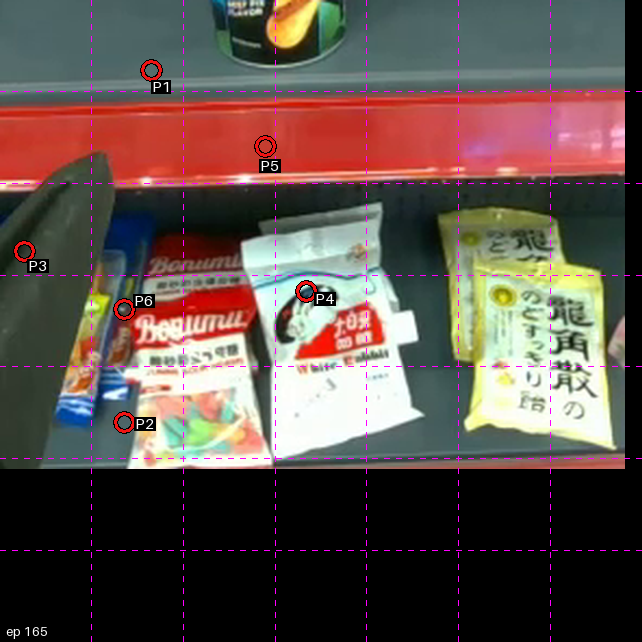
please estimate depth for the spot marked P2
Close to 678 mm.
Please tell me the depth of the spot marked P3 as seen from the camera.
About 101 mm.
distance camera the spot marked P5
That's 337 mm.
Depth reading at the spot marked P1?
344 mm from the camera.
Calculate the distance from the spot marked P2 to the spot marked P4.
Approximately 209 mm.
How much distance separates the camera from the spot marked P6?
Close to 740 mm.
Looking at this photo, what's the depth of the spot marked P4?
Roughly 702 mm.
